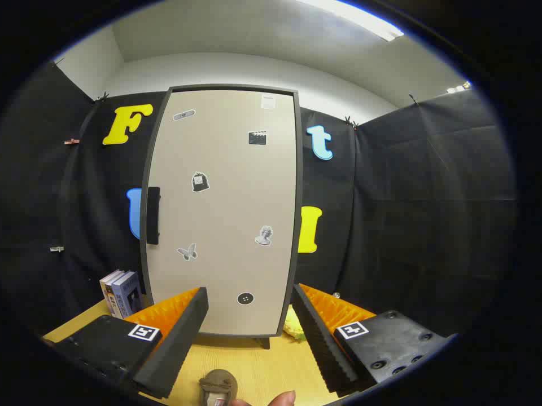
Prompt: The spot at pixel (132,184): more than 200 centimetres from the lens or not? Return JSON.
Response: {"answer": false}

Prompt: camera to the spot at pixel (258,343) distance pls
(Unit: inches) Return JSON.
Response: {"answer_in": 17.4}

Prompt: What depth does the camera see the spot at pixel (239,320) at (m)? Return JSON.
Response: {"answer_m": 0.364}

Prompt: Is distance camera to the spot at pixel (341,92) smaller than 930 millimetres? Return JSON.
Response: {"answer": false}

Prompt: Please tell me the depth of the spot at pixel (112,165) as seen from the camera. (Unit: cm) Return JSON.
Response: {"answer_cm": 67.3}

